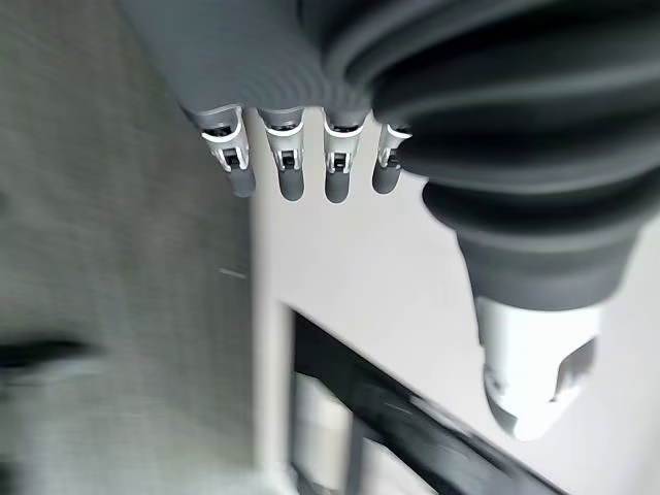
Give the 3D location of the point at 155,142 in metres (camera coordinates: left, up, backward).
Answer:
(0.336, 0.232, -0.592)

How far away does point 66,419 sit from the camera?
0.65 metres

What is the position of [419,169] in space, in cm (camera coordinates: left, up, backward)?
(-1.6, 1.9, -6.3)

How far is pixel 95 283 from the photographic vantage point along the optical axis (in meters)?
0.60

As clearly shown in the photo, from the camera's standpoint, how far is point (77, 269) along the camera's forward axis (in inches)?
22.69

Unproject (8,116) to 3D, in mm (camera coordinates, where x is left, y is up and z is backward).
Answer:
(470, 219, -449)

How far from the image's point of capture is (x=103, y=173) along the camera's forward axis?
55.5 centimetres

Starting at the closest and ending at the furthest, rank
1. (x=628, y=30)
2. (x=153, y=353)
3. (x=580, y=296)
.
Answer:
1. (x=628, y=30)
2. (x=580, y=296)
3. (x=153, y=353)

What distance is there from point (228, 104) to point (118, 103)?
2.029 feet

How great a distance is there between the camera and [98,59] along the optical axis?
49.6cm

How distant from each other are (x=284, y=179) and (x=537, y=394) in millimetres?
149

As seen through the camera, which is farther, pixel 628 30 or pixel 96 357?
pixel 96 357

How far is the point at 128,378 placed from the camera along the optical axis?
2.354 ft

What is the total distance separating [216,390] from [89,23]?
83.5 centimetres

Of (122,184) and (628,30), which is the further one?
(122,184)

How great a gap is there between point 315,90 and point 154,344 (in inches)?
31.89

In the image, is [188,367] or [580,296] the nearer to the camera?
[580,296]

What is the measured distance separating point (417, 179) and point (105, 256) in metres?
0.58

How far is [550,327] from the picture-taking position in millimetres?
61

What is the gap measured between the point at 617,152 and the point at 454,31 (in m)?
0.03

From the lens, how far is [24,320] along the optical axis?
54.4 cm

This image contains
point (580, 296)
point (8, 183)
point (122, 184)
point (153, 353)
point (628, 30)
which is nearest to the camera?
point (628, 30)

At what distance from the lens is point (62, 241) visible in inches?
21.52
